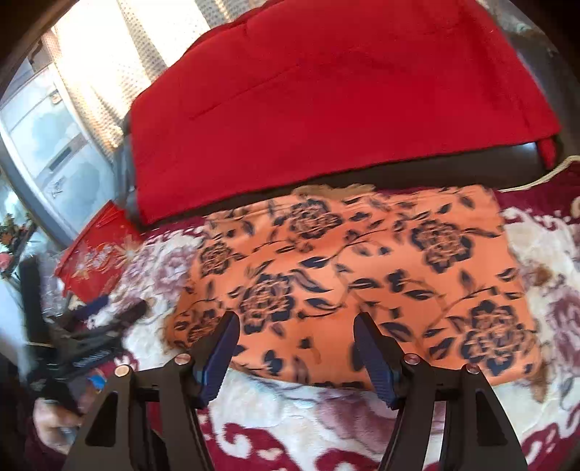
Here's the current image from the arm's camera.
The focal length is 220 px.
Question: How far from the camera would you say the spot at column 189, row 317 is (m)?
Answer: 0.293 m, roughly.

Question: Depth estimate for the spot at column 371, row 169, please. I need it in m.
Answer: Depth: 0.353 m.

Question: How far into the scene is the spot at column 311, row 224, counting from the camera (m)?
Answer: I'd say 0.293 m.

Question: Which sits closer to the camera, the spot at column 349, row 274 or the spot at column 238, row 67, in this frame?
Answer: The spot at column 349, row 274.

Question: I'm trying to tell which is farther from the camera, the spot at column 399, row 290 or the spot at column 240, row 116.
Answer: The spot at column 240, row 116 lies farther out.

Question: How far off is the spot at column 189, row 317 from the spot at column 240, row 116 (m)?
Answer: Around 0.419 m, point to point.

